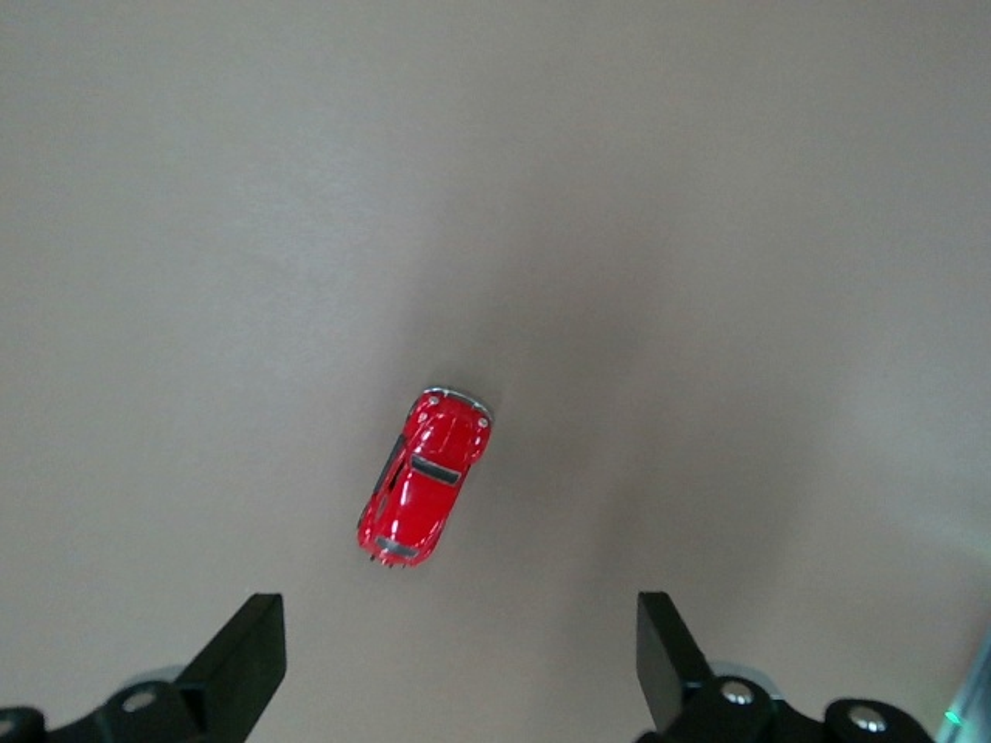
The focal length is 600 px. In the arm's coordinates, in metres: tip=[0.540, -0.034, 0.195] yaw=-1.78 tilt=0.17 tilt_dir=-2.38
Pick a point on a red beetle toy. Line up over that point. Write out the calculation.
Red beetle toy: pixel (428, 477)
Spot straight below the gripper: (437, 430)
Gap right in the picture ≈ -0.007 m
Gap up in the picture ≈ -0.026 m
Picture right, in the arm's axes = (cos(yaw), sin(yaw)) = (cos(-1.78), sin(-1.78)) = (-0.208, -0.978)
Picture up, in the arm's axes = (-sin(yaw), cos(yaw)) = (0.978, -0.208)
Move = gap right * picture right + gap up * picture up = -0.007 * (-0.208, -0.978) + (-0.026) * (0.978, -0.208) = (-0.024, 0.012) m
Goal = tip + move = (0.540, -0.034) + (-0.024, 0.012) = (0.516, -0.022) m
Length of the move = sqrt((-0.024)^2 + 0.012^2) = 0.027 m
Lined up already (within 0.02 m)? 0.027 >= 0.02, so no
